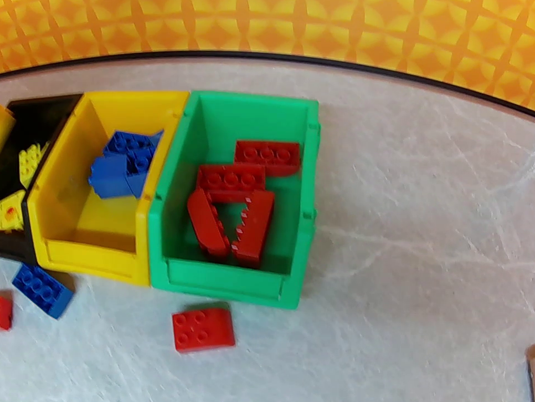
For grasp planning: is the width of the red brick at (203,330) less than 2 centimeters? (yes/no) No
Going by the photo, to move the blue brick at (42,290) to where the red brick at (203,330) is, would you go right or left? right
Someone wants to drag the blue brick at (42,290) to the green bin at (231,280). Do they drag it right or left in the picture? right
